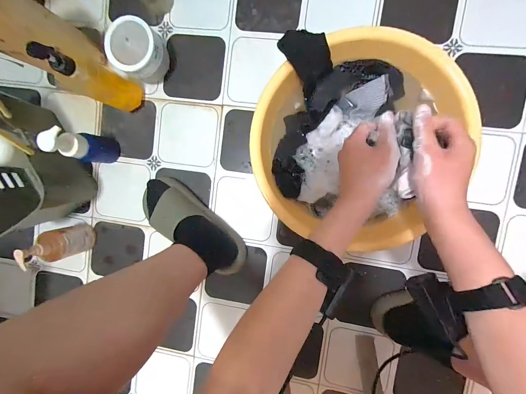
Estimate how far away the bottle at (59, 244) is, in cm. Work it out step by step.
Edges: (13, 257), (96, 233)
Actual span ≈ 18.7 cm
Span in pixels = sqrt((96 - 13)^2 + (257 - 233)^2) = 86 px
Focal length ≈ 250 px
Depth = focal length * actual span / span in pixels = 250 * 18.7 / 86 = 54.4 cm
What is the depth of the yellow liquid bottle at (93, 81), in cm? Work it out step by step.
Edges: (25, 49), (143, 103)
Actual span ≈ 24.6 cm
Span in pixels = sqrt((143 - 25)^2 + (103 - 49)^2) = 130 px
Depth = focal length * actual span / span in pixels = 250 * 24.6 / 130 = 47.3 cm
